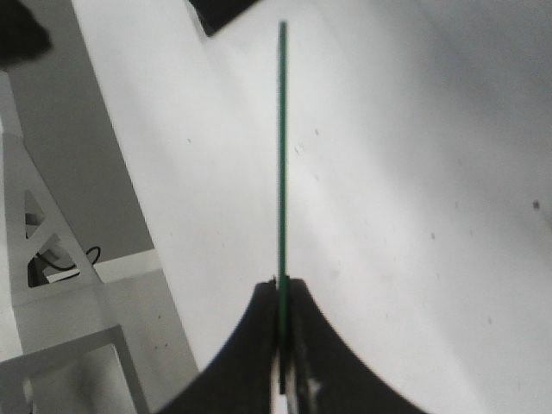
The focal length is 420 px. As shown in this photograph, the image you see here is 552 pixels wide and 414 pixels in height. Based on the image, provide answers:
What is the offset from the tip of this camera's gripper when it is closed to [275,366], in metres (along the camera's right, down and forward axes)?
(-0.003, 0.003, -0.028)

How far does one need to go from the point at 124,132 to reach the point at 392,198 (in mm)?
208

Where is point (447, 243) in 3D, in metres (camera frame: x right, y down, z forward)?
(0.088, 0.023, 0.215)

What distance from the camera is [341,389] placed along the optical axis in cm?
6.7

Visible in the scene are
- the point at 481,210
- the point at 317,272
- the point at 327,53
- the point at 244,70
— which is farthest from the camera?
the point at 244,70

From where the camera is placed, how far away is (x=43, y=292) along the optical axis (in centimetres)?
53.0

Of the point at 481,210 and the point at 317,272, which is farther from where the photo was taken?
the point at 317,272

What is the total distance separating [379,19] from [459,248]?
0.465ft

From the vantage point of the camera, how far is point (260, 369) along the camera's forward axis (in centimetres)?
7.3

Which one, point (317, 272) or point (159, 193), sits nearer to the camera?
point (317, 272)

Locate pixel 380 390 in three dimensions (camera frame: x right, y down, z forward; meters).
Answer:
(0.017, 0.030, 0.066)

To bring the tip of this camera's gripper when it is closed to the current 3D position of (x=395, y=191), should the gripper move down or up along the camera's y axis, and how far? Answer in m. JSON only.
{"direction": "up", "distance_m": 0.035}

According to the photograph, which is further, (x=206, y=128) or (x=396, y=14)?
(x=206, y=128)

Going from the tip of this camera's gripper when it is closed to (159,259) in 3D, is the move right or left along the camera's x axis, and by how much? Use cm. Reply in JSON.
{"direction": "left", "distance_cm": 8.1}

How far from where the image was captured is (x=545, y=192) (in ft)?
0.662

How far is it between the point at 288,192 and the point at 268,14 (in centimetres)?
12.7

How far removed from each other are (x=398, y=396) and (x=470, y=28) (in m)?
0.225

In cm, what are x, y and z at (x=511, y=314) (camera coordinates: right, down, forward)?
(11.0, 5.4, 19.8)

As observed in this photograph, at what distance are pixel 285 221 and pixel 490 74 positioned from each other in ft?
0.430

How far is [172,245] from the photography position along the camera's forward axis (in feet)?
0.941

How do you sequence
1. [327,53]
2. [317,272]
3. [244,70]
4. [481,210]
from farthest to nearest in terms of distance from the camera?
[244,70] → [327,53] → [317,272] → [481,210]

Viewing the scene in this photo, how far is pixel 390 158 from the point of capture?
0.775ft

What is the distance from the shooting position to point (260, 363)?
75 mm

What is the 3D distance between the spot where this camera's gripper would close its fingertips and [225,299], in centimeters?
15.3

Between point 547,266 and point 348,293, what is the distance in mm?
94

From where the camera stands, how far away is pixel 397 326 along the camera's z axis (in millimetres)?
218

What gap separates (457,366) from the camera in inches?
8.01
